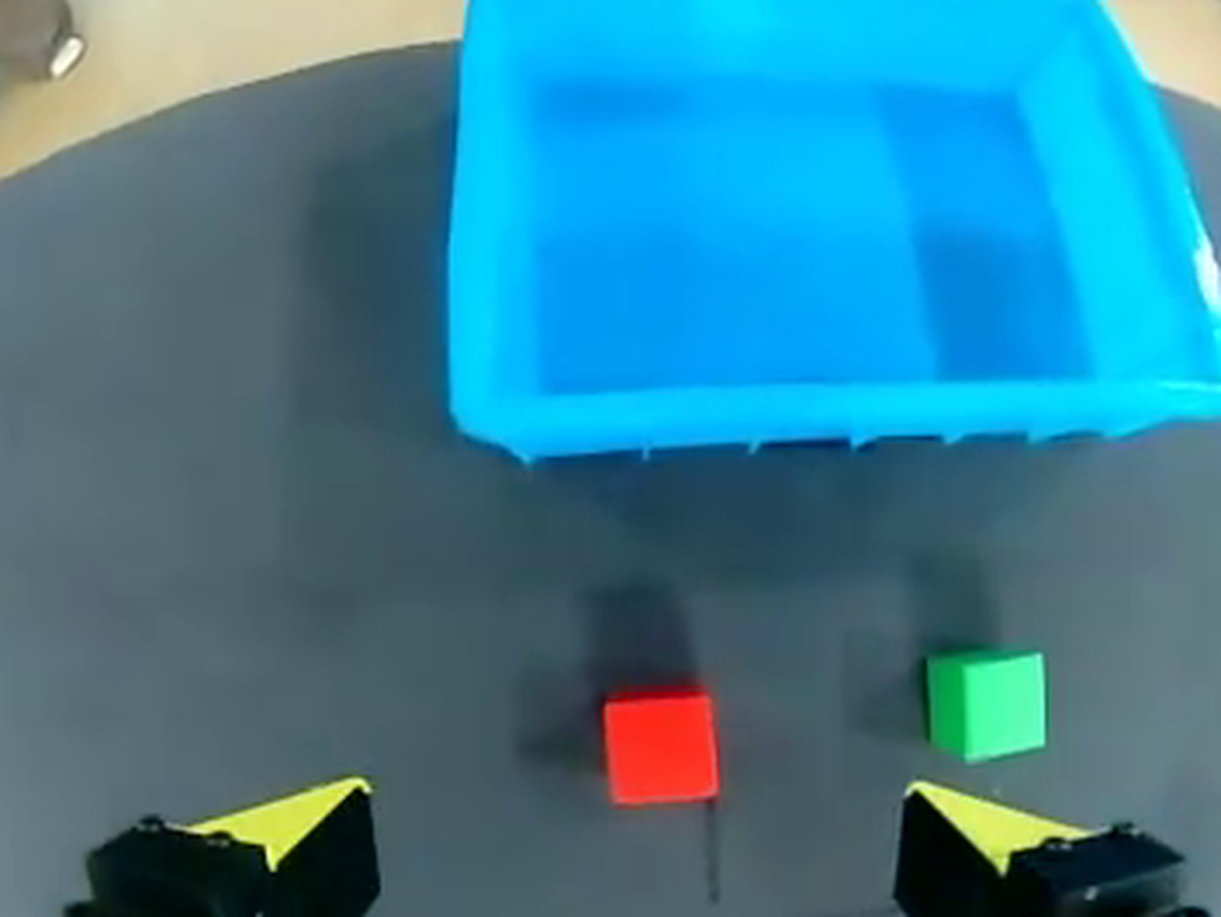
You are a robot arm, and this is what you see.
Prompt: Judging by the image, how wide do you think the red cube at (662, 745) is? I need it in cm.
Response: 3.2

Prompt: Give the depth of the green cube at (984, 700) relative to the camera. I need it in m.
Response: 0.194

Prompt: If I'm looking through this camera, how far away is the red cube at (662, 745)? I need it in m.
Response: 0.195

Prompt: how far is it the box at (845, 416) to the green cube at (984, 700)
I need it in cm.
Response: 9.7

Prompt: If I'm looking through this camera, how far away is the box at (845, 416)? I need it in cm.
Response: 17.1

